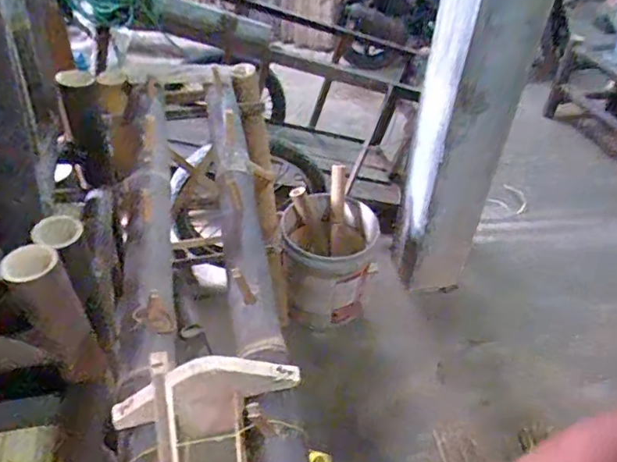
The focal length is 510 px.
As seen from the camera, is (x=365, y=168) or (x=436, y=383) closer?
(x=436, y=383)

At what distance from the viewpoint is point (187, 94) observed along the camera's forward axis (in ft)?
3.772

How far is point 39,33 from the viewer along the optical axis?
1198 millimetres

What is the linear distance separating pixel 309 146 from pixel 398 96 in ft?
2.286

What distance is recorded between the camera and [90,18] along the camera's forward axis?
4.452 ft

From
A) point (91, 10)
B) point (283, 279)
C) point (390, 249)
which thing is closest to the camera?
point (91, 10)

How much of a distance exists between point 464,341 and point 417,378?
0.210 metres

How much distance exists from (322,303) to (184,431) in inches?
44.31

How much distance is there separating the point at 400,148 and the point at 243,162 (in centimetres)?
144.4

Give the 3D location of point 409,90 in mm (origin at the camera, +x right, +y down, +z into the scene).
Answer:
(357, -492, 1779)

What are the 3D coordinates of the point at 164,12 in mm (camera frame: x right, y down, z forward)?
(-402, -615, 1476)

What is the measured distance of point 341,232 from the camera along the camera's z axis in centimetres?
170.0

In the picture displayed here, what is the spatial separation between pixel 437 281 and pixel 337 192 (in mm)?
669

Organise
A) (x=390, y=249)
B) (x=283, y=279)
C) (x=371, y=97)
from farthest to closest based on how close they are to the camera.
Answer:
(x=371, y=97)
(x=390, y=249)
(x=283, y=279)

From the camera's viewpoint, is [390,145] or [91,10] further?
[390,145]

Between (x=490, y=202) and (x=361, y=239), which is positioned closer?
(x=361, y=239)

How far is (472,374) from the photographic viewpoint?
172.1 centimetres

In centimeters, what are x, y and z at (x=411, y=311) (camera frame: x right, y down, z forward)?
(37.8, 29.6, 182.4)

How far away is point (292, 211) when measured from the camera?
1.608 meters

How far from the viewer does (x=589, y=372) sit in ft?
5.437

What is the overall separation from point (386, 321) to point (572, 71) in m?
1.613

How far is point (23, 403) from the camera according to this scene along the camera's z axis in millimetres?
917

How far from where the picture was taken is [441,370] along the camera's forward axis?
1.727 metres
